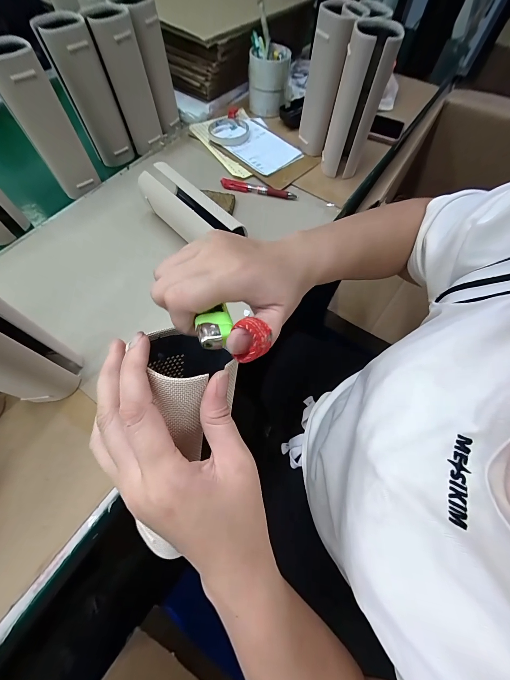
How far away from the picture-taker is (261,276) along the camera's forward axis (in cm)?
16.3

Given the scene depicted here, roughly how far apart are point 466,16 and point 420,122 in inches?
25.12

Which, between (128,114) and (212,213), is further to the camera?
(128,114)

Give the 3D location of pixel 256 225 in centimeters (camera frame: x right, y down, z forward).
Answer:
(0.2, -21.0, 48.7)

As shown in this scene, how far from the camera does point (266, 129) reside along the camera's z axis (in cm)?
54.4

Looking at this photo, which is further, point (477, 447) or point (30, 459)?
point (30, 459)

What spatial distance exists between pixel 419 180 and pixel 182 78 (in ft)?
1.989

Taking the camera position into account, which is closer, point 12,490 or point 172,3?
point 12,490

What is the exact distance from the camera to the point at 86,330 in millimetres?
358

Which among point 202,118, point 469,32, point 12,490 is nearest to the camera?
point 12,490

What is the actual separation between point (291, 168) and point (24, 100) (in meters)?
0.405

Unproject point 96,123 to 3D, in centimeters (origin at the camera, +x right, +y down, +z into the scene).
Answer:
(-27.5, -37.5, 46.0)

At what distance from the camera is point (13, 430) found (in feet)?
0.976

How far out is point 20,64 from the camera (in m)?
0.331

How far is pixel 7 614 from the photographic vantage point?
0.235 meters

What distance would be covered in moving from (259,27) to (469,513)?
2.541ft

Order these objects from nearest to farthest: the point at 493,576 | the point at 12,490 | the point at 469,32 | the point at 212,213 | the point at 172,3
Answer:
the point at 493,576 → the point at 12,490 → the point at 212,213 → the point at 172,3 → the point at 469,32

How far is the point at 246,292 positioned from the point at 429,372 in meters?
0.141

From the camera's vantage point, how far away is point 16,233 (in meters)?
0.440

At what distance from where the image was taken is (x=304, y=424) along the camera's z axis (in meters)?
0.392

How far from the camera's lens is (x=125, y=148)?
507mm

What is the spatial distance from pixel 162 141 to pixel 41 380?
50.3 cm

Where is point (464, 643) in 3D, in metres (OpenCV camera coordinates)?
(0.096, 0.139, 0.122)
